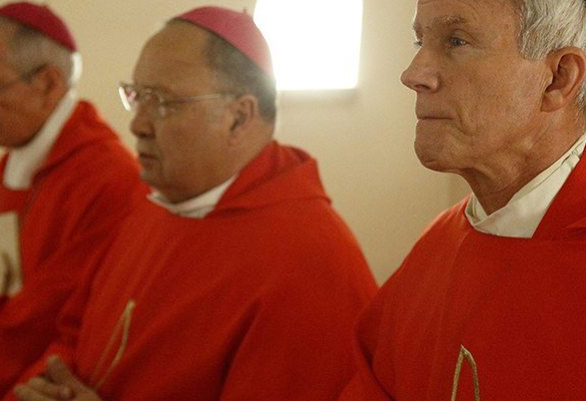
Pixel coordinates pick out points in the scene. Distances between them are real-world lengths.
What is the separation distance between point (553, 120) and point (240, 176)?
128 cm

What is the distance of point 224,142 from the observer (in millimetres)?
2919

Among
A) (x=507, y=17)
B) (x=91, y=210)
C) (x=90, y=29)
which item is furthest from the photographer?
(x=90, y=29)

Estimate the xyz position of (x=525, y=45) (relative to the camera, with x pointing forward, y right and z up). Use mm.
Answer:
(1872, 515, 344)

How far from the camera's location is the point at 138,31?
4941 millimetres

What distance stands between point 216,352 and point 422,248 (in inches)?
29.9

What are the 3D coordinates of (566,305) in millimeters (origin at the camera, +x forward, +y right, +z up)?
(1777, 575, -222)

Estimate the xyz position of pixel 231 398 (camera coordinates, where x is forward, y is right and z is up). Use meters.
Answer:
(2.58, -0.18, -0.59)

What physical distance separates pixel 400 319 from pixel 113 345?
3.77ft

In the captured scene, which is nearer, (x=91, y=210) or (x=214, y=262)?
(x=214, y=262)

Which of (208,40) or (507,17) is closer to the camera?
(507,17)

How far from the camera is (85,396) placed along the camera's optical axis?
279 cm

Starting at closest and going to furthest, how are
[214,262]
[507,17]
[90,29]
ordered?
[507,17], [214,262], [90,29]

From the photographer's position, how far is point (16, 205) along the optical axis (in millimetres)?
3988

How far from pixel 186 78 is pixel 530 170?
4.45 feet

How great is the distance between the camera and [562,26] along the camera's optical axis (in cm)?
189

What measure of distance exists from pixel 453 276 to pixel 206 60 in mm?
1285

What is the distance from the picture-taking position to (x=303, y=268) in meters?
2.68

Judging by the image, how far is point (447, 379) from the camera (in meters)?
1.95

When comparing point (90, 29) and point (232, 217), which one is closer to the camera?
point (232, 217)

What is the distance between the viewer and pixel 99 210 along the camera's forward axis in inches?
147

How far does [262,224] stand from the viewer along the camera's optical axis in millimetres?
2814

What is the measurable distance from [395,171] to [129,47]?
66.3 inches
